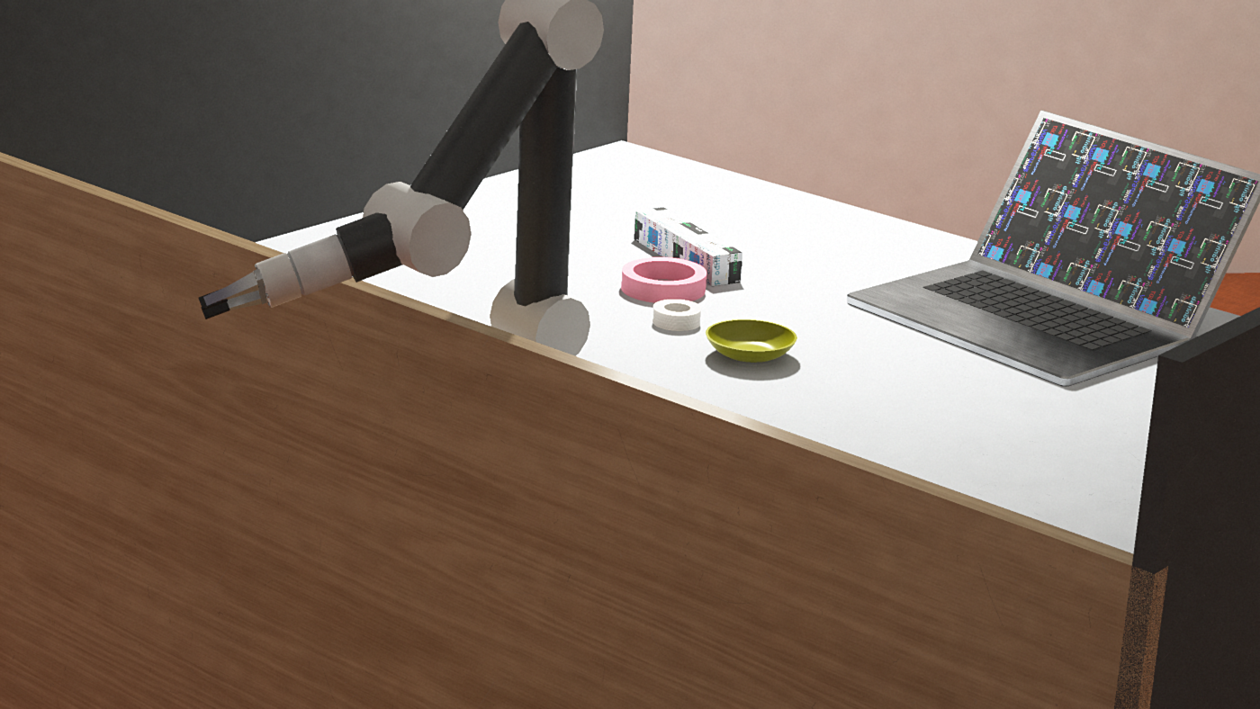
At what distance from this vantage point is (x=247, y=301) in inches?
94.44

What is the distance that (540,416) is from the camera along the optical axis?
2.343 m

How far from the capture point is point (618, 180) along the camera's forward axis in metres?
3.554

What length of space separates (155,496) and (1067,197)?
3.913 ft

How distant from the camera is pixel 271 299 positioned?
2371mm

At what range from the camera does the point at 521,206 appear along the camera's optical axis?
2.596 m

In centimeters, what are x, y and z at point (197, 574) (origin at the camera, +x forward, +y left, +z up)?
(275.0, 46.3, -23.5)

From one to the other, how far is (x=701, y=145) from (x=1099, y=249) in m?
2.706

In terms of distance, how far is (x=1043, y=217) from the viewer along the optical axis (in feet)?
10.532

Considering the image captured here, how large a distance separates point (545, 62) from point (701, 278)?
656 mm

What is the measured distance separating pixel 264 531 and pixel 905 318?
2.744 ft

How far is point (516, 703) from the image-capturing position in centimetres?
246.1

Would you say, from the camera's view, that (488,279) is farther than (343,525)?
Yes

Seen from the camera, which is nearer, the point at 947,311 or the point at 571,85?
the point at 571,85

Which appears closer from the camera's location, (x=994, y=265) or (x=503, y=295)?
(x=503, y=295)

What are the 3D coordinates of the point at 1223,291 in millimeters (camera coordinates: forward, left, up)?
(5963, -1377, 145)

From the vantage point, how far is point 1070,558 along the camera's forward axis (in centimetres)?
199.2
